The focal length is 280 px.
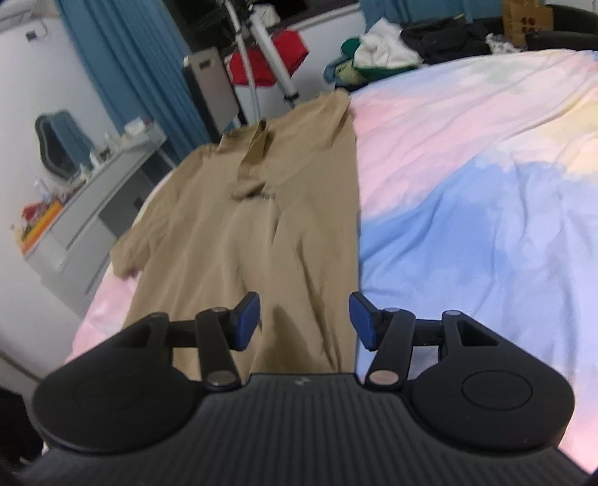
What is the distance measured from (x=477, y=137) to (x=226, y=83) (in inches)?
48.23

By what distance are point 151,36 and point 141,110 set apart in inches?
22.86

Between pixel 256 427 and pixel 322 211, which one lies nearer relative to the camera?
pixel 256 427

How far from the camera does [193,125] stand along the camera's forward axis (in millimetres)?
1759

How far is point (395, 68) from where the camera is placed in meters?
0.947

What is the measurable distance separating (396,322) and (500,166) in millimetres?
268

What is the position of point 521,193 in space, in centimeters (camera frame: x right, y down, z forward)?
(21.9, -4.3, 21.3)

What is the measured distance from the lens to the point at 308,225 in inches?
10.68

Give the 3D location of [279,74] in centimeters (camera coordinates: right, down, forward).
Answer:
(-10.5, -71.0, 106.2)

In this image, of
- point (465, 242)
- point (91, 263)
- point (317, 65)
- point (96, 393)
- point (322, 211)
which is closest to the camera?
point (96, 393)

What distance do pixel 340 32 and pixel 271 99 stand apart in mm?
622

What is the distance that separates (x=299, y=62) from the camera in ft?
4.162

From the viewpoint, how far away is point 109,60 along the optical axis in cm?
137.0

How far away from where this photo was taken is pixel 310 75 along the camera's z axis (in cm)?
155.5

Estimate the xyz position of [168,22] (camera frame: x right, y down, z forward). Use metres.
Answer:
(-0.926, -1.458, 1.295)

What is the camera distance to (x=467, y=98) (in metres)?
0.353

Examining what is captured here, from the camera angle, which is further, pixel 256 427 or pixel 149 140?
pixel 149 140

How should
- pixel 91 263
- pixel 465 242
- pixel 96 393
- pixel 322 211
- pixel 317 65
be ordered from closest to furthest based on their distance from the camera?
1. pixel 96 393
2. pixel 465 242
3. pixel 322 211
4. pixel 91 263
5. pixel 317 65

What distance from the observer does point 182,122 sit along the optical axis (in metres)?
1.751

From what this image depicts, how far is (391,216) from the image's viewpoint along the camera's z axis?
0.839ft

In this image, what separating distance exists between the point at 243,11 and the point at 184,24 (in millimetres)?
1166

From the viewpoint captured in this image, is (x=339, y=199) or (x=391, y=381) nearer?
(x=391, y=381)

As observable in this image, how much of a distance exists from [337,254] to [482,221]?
0.458 ft
